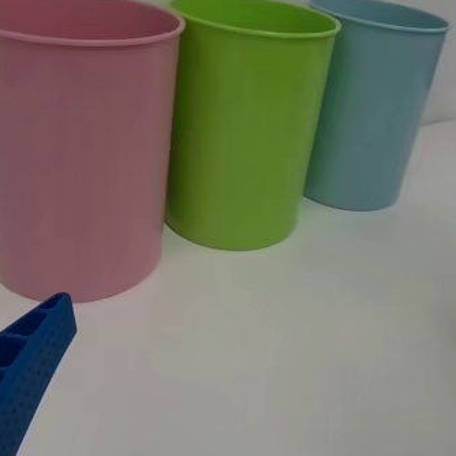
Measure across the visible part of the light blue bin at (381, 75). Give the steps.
Actual span ≈ 26.1 cm
Edge pixels: (373, 209), (380, 1)
Apparent span = √((380 − 373)² + (209 − 1)²) = 208 px
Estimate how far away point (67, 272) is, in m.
0.427
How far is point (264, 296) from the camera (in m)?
0.481
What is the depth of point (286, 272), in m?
0.517
